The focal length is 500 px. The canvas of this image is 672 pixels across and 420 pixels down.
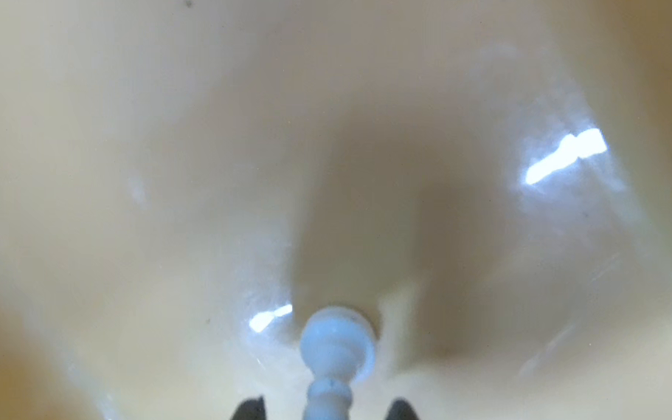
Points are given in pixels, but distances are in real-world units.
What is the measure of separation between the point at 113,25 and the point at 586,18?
0.269 ft

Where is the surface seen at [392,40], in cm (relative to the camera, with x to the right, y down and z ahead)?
(1.0, -2.7, 8.3)

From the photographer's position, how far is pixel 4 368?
119mm

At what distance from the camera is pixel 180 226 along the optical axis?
105mm

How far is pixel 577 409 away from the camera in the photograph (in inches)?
4.27

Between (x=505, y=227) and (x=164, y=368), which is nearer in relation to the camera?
(x=505, y=227)

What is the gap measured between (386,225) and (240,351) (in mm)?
45

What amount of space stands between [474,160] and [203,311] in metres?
0.07

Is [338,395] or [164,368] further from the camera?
[164,368]

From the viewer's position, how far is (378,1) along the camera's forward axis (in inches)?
3.17

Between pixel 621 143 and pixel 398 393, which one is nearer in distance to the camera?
pixel 621 143

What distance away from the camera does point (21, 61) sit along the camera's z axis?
0.10 meters

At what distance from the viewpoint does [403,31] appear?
82 mm

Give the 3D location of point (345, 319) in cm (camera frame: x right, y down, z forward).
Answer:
(0.2, 2.0, 10.3)

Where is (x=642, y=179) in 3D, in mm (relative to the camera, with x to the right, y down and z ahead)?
(52, -5, 85)

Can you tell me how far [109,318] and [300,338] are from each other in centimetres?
4.6

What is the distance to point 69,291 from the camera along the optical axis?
117mm

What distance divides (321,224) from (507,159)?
37 millimetres

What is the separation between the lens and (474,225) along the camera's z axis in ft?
0.31

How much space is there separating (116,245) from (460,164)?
7.5cm

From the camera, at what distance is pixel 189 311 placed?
114 mm
